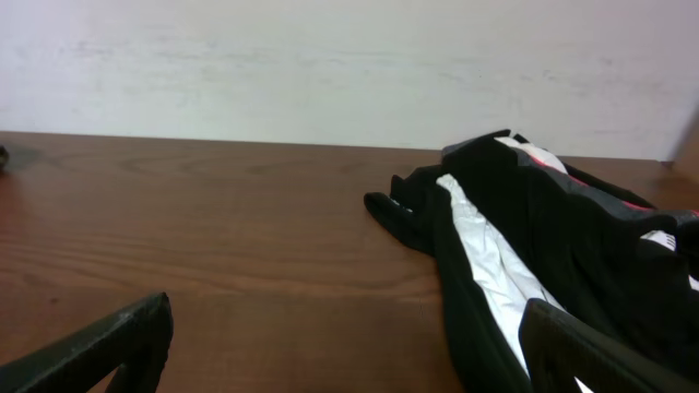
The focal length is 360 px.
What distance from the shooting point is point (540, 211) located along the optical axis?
0.40 metres

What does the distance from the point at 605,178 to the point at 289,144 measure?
512 millimetres

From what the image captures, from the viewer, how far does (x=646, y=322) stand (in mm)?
271

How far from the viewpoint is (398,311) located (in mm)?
311

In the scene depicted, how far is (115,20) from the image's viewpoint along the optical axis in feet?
1.74

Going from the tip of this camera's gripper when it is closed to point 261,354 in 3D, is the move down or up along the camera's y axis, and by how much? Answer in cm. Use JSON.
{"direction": "down", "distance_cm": 8.8}

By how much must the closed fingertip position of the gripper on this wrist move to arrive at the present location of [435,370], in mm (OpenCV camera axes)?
(67, 97, 170)

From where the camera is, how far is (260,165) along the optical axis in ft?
1.79

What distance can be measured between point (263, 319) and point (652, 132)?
695 millimetres

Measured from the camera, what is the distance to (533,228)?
0.37 m

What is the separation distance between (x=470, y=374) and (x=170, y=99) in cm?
58.4

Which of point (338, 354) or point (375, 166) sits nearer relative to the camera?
point (338, 354)

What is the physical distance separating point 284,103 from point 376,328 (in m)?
0.41

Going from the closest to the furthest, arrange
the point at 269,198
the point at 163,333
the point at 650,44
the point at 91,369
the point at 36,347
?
the point at 91,369, the point at 163,333, the point at 36,347, the point at 269,198, the point at 650,44

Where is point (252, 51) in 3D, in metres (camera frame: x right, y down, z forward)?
(-0.145, -0.222, 0.548)

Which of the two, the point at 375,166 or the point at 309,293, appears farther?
the point at 375,166

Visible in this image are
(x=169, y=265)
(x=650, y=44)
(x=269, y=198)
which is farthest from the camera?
(x=650, y=44)

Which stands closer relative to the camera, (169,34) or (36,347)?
(36,347)

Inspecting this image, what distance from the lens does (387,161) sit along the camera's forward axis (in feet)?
1.89

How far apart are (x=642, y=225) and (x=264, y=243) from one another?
394 mm

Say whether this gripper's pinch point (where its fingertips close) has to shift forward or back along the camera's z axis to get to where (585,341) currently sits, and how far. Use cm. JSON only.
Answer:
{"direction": "back", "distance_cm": 2.4}

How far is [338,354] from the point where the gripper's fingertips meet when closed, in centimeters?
19.9

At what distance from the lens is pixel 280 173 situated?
20.78 inches

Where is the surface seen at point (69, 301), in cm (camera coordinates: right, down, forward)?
(-24.1, 9.4, 30.6)

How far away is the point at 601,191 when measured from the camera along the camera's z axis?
1.476 feet

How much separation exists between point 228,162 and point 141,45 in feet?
0.75

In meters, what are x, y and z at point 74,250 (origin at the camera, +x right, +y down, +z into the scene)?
(-0.281, 0.058, 0.363)
